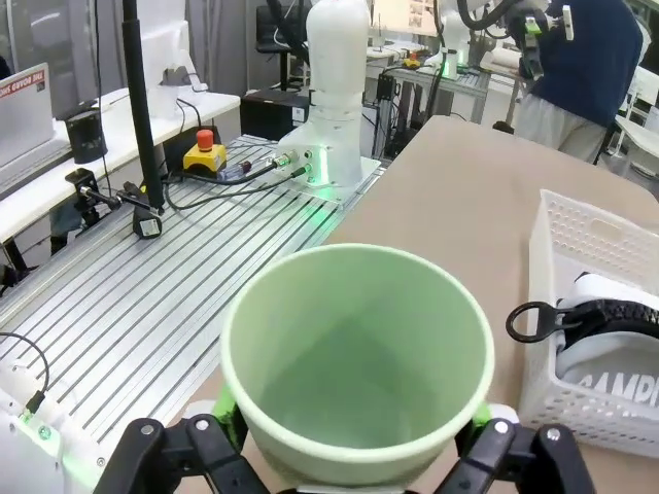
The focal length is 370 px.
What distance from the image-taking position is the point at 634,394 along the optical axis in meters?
0.216

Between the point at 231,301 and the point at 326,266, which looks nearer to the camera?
the point at 326,266

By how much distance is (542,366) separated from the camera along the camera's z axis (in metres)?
0.222

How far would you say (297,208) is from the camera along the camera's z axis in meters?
0.715

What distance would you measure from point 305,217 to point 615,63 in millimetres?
1025

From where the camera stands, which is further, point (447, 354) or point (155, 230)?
point (155, 230)

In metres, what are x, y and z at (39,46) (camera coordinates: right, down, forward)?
(-2.082, -1.497, 1.763)

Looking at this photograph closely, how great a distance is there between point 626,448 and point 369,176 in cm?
69.9

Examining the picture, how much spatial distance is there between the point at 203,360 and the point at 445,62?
1961 millimetres

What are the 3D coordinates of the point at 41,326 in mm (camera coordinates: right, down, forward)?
(-443, 109, 445)

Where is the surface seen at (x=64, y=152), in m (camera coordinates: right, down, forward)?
(-0.596, -0.231, 0.666)

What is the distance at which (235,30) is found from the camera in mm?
3476

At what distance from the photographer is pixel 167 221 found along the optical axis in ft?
2.200

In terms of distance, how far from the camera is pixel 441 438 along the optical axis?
0.077 metres

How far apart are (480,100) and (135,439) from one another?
7.339 feet

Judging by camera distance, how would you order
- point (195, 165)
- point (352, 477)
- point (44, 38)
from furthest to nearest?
point (44, 38) → point (195, 165) → point (352, 477)

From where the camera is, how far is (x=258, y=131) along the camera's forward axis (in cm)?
223.4

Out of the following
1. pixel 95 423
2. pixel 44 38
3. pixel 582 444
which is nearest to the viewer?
pixel 582 444

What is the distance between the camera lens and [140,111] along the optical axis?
16.83 inches

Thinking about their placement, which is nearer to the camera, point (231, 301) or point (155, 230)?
point (231, 301)

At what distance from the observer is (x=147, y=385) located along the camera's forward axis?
1.329ft

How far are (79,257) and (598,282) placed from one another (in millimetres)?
753

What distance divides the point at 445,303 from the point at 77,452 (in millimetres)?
427
